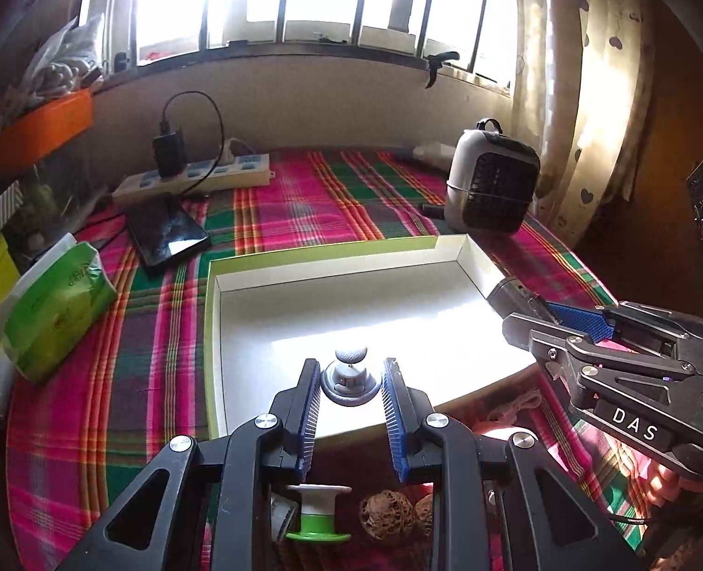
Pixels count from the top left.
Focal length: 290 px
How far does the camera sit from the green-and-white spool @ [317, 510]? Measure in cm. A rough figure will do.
Approximately 11 centimeters.
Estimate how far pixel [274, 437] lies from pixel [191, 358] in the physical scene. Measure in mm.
Estimated: 145 millimeters.
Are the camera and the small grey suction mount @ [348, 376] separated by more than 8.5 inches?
no
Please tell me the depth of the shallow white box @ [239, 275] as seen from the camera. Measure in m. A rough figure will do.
0.22 meters, roughly.
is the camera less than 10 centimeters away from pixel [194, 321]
no
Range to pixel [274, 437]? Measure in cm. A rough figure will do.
It's about 7 centimeters away.
